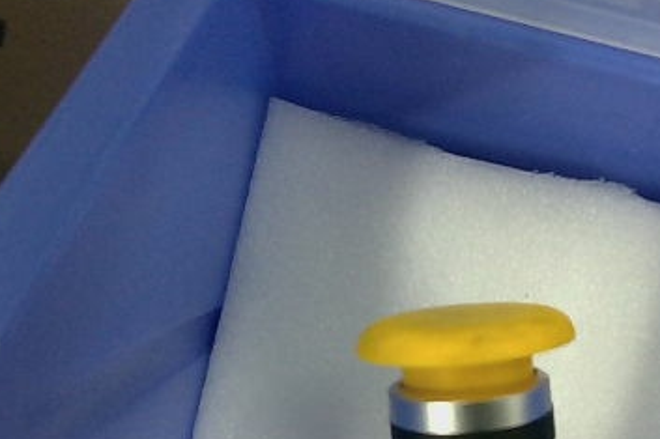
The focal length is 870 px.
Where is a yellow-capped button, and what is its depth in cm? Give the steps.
Position in the image: (462, 352)
Edges: (358, 351), (545, 351)
Size in pixels = 545 - 358 = 187 px
True size ≈ 3.4 cm
Distance = focal length · true size / size in pixels = 870 · 3.4 / 187 = 15.8 cm
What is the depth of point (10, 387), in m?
0.11
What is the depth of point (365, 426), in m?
0.22
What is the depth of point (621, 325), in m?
0.21
